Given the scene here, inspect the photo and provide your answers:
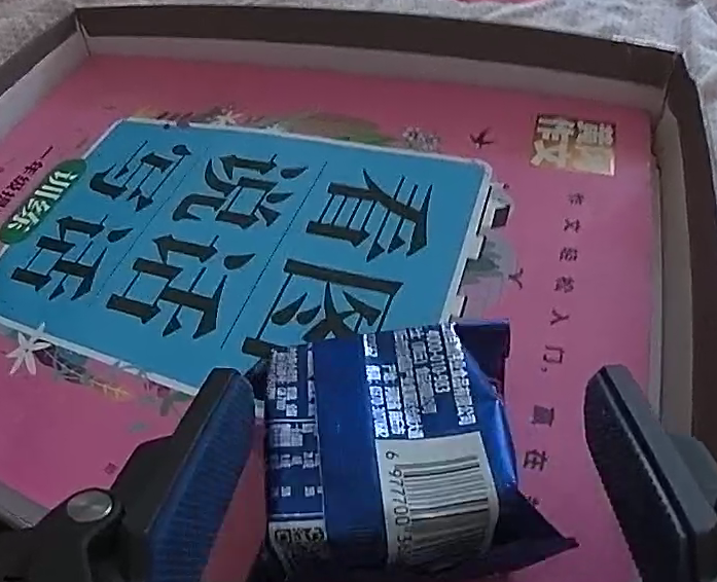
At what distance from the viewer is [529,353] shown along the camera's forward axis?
16.7 cm

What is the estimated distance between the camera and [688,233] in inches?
6.72

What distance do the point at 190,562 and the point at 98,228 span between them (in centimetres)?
16.4

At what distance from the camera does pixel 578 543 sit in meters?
0.128

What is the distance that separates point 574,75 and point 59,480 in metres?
0.233

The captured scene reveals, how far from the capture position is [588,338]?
0.549 ft

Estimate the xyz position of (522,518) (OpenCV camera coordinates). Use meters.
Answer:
(0.031, 0.045, 0.116)

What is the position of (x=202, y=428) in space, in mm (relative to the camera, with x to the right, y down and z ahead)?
(-26, 23, 100)

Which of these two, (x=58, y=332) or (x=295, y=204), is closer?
(x=58, y=332)

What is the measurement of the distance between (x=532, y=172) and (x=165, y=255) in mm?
130

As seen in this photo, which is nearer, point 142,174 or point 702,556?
point 702,556

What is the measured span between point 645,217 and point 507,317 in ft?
0.206

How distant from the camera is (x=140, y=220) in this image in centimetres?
21.8

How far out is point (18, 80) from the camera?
27.1 centimetres

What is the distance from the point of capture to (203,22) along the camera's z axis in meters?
0.277

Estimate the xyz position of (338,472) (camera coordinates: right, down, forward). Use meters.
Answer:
(-0.004, 0.036, 0.121)

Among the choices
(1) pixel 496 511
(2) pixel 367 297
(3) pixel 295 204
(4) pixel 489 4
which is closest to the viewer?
(1) pixel 496 511

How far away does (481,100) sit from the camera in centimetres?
24.4

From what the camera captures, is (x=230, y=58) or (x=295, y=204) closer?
(x=295, y=204)

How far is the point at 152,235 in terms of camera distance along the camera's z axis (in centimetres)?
21.2

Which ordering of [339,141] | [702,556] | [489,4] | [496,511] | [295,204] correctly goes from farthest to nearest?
[489,4] > [339,141] > [295,204] > [496,511] > [702,556]

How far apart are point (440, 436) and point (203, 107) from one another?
0.196 meters

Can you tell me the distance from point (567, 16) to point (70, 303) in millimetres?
275
